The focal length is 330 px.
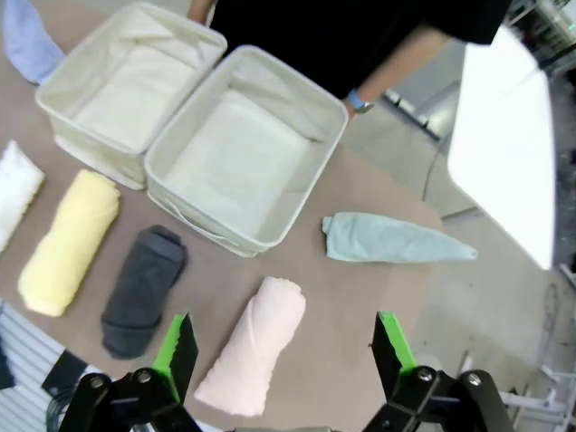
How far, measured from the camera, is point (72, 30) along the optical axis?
53.5 cm

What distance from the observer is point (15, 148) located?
0.404m

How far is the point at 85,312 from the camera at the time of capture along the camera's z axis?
0.448 m

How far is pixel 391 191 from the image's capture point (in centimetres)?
68.8

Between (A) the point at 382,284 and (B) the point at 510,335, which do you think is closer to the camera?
(A) the point at 382,284

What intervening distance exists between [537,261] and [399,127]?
135.6cm

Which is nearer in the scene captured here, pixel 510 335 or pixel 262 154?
pixel 262 154

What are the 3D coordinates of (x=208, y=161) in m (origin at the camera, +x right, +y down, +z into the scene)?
(-0.140, -0.097, 0.567)

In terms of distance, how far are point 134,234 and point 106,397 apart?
468mm

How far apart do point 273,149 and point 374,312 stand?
0.370m

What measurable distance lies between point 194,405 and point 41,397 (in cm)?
38.2

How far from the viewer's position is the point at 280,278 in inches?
20.23

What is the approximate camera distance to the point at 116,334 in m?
0.396

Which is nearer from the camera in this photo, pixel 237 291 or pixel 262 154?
pixel 237 291

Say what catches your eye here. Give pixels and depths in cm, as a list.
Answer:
- pale pink roll (246, 349): 44.6 cm
- light teal triangle (392, 238): 53.5 cm

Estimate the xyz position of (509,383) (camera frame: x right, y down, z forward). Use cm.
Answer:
(176.4, 132.0, 194.0)

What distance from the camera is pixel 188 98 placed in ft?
1.566

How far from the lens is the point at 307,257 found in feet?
1.937
